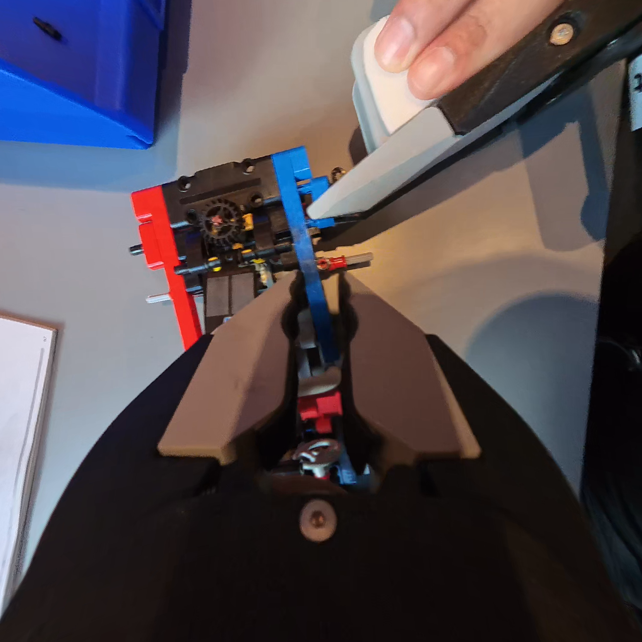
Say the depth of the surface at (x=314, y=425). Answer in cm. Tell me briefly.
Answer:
15.5 cm.
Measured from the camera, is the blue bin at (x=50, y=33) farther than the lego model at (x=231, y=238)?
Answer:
Yes.
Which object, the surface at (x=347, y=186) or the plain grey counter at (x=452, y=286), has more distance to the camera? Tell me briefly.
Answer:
Farther: the plain grey counter at (x=452, y=286)
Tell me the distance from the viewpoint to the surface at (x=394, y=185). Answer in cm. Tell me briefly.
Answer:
Close to 12.7 cm.
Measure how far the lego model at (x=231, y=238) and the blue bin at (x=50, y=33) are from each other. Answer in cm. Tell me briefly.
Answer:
19.2 cm
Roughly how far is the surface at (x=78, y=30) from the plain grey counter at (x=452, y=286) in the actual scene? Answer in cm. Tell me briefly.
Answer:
About 28.4 cm apart.
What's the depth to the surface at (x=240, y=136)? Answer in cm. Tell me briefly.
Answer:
The camera is 18.8 cm from the surface at (x=240, y=136).
